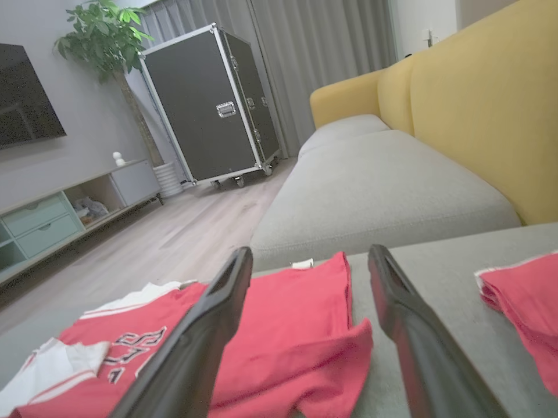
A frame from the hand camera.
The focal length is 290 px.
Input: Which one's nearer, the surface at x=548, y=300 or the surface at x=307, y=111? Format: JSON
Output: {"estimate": "surface at x=548, y=300"}
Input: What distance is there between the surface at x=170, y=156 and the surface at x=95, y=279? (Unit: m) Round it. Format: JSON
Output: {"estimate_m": 2.4}
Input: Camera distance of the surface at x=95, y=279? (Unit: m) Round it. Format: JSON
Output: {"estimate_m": 1.7}
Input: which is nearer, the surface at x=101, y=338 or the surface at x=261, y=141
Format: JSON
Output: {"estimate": "surface at x=101, y=338"}
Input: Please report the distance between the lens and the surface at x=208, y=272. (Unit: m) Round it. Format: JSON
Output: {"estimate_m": 1.3}
